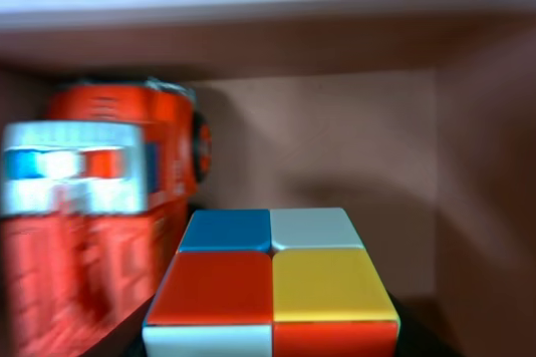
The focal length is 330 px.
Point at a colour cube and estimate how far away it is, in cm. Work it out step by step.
Position in the image: (272, 295)
Edges: (161, 284), (382, 284)
Size in pixels = 382 - 161 = 221 px
True size ≈ 4.8 cm
Depth = focal length · true size / size in pixels = 330 · 4.8 / 221 = 7.2 cm
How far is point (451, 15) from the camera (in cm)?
9.3
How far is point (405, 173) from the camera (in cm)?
17.1
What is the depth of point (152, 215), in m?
0.101
